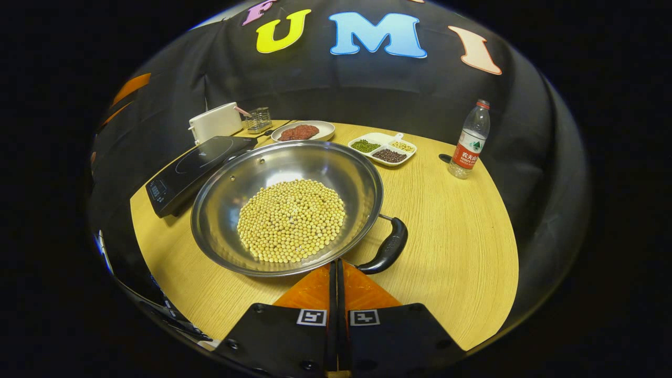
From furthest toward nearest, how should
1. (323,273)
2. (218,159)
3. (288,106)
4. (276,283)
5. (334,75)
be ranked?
(288,106)
(334,75)
(218,159)
(276,283)
(323,273)

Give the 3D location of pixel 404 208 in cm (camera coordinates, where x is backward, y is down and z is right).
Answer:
(-27.4, 3.0, 11.6)

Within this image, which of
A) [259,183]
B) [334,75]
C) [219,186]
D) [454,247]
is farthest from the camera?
[334,75]

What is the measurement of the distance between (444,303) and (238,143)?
58.4cm

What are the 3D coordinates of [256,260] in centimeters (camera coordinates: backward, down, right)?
(-18.7, 10.0, -10.6)

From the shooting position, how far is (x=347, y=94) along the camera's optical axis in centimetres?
55.3

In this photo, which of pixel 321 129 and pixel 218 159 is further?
pixel 321 129

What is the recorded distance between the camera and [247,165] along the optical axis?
279 millimetres

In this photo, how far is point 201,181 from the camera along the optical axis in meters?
0.289

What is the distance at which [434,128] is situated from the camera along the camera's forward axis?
19.99 inches

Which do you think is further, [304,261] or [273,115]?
[273,115]

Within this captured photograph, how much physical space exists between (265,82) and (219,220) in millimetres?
805

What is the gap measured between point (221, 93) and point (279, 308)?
1.140 meters

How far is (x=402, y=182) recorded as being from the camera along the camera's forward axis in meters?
0.331

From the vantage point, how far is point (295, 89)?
0.603 m

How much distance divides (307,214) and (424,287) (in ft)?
0.670

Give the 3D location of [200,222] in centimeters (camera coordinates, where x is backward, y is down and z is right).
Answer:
(-17.1, 4.6, -18.8)

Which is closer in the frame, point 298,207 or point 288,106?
point 298,207

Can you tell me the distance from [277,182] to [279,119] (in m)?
0.625

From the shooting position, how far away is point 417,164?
0.387 meters

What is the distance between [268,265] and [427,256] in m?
0.213

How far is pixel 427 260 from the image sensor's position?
7.61 inches

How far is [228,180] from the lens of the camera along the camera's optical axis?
0.252m
